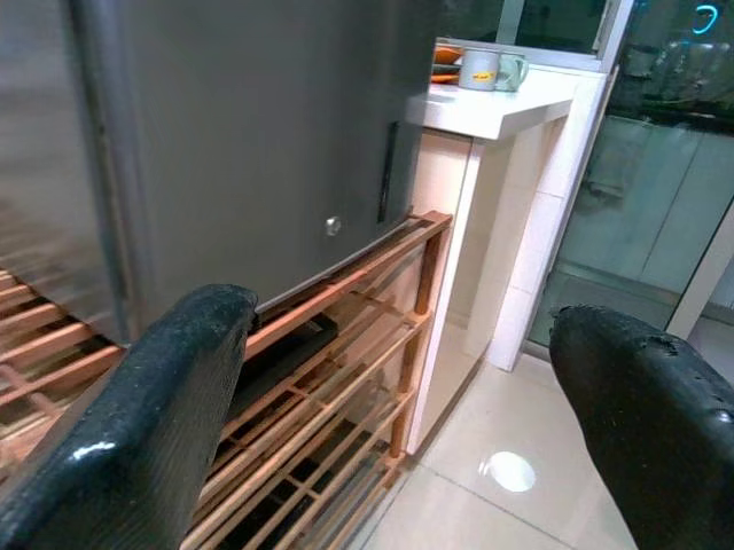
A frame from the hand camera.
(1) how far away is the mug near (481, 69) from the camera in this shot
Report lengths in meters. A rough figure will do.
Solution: ~0.94 metres.
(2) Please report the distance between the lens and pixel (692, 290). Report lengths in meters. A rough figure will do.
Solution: ~1.16 metres.
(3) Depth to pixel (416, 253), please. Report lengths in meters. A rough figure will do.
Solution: ~0.73 metres.
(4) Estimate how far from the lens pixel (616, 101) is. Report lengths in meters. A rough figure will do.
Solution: ~1.15 metres.
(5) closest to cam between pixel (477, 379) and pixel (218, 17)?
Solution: Pixel (218, 17).
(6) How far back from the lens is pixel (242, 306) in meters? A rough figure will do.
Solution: ~0.09 metres.
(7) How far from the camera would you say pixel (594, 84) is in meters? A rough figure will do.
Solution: ~1.00 metres.
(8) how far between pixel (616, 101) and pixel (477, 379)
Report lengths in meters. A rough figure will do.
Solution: ~0.80 metres.
